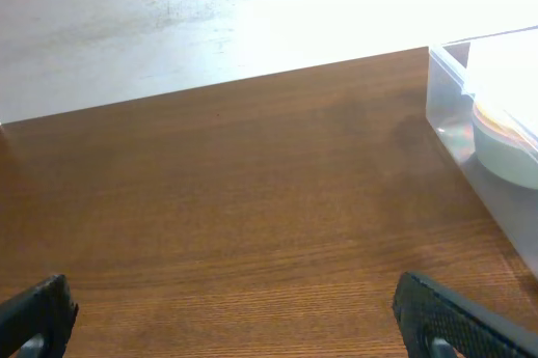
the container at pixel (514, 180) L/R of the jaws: right
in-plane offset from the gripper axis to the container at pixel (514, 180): right: 19 cm, down: 4 cm
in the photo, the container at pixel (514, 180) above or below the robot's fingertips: above
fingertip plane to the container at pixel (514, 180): 14 cm
